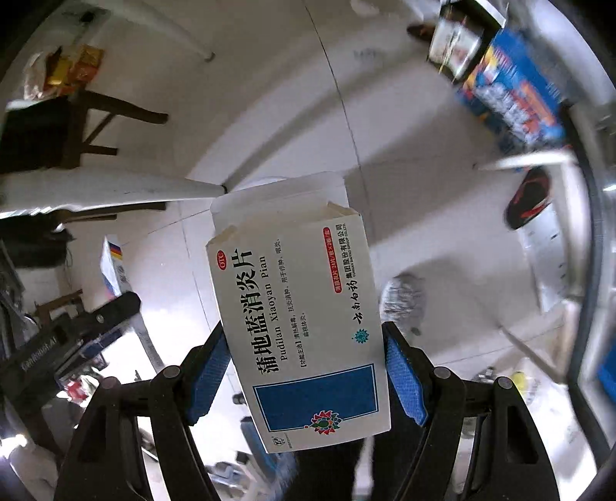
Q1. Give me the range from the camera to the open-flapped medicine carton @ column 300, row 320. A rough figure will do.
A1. 10 cm

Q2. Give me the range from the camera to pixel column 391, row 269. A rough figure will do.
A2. 59 cm

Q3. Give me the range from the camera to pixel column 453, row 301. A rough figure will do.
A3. 56 cm

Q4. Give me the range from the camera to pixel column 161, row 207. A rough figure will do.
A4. 73 cm

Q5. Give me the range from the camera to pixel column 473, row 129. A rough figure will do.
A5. 45 cm

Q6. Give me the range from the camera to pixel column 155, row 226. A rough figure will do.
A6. 77 cm

